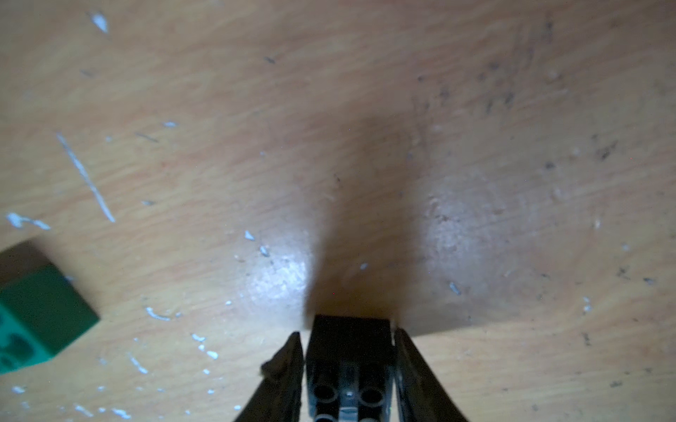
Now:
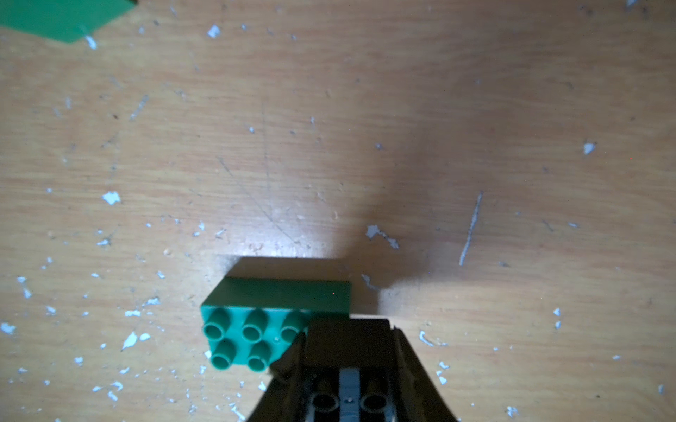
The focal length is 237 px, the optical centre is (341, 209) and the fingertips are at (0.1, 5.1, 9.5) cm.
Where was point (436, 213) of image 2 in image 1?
[43, 175]
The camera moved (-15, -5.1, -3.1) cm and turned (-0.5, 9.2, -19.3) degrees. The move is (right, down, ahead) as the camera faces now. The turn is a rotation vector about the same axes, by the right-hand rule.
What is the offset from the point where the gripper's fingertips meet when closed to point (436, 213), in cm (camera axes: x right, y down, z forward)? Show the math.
In image 1: (43, 175)
Lens distortion: small
Corrected for the turn = (43, 175) rotated by (0.5, -9.2, 19.3) degrees = (-42, 34)
Parallax in x = -42 - 436 = -478 px
Pixels from centre = -42 - 341 = -383 px
Depth = (focal length * move right - pixels from centre * move ahead) / parallax = (237 * (-15) - (-383) * (-3.1)) / (-478) = (-3555 - 1187.3) / (-478) = -4742.3 / (-478) = 9.9 cm
Right of the camera = (x - centre x) * depth / focal length = (436 - 341) * 9.9 / 237 = 4.0 cm
Down from the camera = (y - centre y) * depth / focal length = (213 - 209) * 9.9 / 237 = 0.2 cm
Offset = (right, down, depth) - fingertips = (4.0, 0.2, 9.9) - (0.1, 5.1, 9.5) = (3.9, -4.9, 0.4) cm
Would the fingertips close on that exact spot? no
